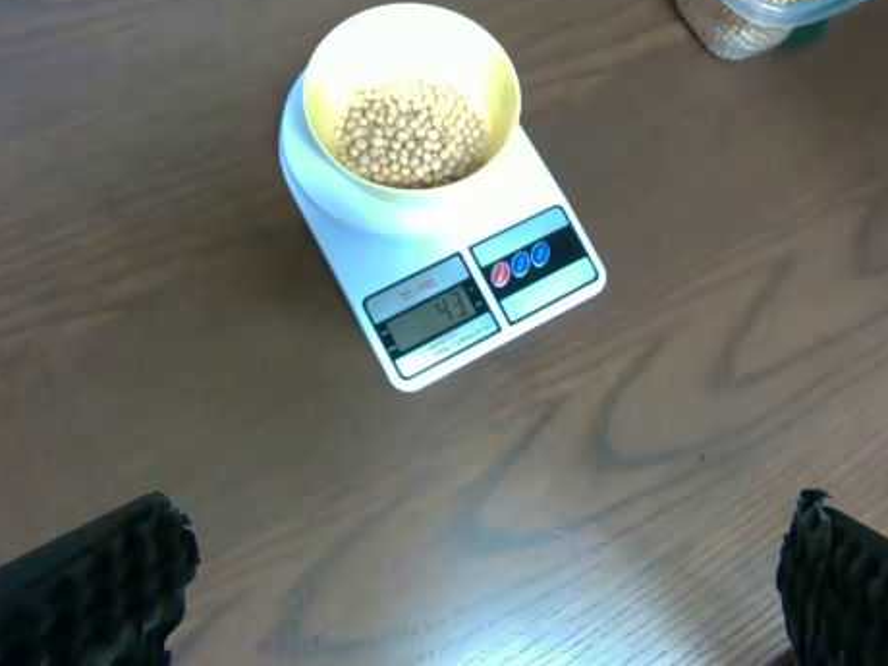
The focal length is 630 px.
**Can you measure the pale yellow bowl located at 408,39 to the white scale located at 452,290?
(A) 9.3 cm
(B) 15.0 cm
(C) 5.8 cm**
(B) 15.0 cm

**How far away does the pale yellow bowl sit from the point where this was shot?
(A) 36.9 cm
(B) 69.6 cm**
(A) 36.9 cm

**Grasp planning: width of the pale yellow bowl?
(A) 11.5 cm
(B) 6.9 cm**
(A) 11.5 cm

